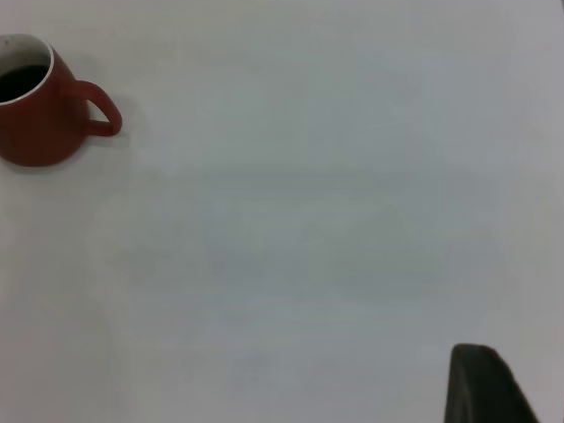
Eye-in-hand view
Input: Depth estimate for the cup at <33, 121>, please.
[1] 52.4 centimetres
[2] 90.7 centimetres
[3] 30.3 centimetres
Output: 1
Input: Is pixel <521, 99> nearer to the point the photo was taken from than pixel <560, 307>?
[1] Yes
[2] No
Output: 2
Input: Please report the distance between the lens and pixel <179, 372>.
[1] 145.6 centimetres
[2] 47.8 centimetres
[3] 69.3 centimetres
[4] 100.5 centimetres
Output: 2
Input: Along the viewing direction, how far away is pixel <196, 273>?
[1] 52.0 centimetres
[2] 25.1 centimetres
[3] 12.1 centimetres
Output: 1
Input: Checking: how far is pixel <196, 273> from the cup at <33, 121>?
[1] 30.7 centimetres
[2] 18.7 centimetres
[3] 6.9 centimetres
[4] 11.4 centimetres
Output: 2
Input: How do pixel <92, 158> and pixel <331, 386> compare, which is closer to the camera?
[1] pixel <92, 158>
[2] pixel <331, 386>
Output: 2
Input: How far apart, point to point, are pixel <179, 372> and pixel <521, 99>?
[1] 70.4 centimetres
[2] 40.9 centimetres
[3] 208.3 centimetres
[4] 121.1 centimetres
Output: 2
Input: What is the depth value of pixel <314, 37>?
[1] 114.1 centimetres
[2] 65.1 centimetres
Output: 2
